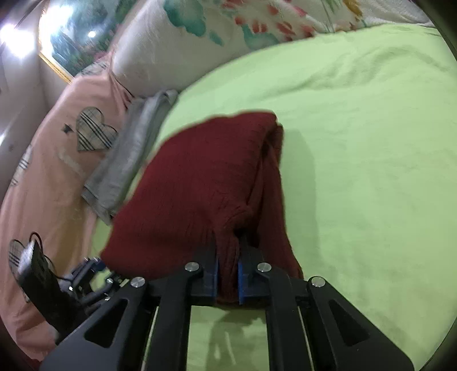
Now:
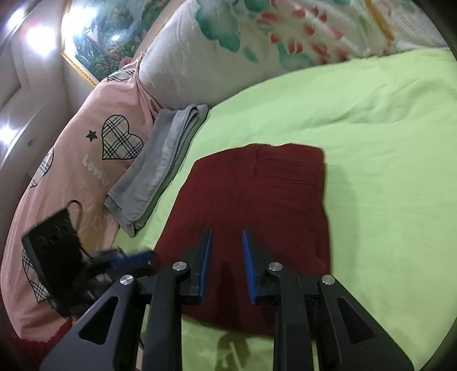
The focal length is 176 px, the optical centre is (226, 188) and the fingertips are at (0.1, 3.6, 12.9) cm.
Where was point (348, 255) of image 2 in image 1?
[307, 210]
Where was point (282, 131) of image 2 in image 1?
[243, 103]
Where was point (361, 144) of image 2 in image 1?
[321, 106]
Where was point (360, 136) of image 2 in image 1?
[320, 100]
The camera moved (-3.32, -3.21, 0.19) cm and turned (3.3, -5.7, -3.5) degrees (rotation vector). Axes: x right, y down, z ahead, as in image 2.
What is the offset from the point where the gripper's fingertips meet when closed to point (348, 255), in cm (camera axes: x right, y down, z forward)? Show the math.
In image 1: (307, 210)
Lens distortion: too large to triangulate
Depth by eye ≈ 13.7 cm
Right of the camera ≈ 12.4 cm
Down from the camera ≈ 6.8 cm
From the fingertips = (right, down, depth) - fingertips = (12.4, 6.8, 13.7) - (0.1, 3.6, 12.9) = (12.3, 3.2, 0.8) cm
Between the fingers? no
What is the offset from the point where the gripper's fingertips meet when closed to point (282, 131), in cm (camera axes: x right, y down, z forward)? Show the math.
In image 1: (243, 103)
Lens distortion: too large to triangulate
Depth by eye ≈ 29.8 cm
Right of the camera ≈ 10.4 cm
Down from the camera ≈ -10.4 cm
From the fingertips = (right, down, depth) - fingertips = (10.4, -10.4, 29.8) - (0.1, 3.6, 12.9) = (10.3, -14.0, 16.9) cm
Between the fingers? no
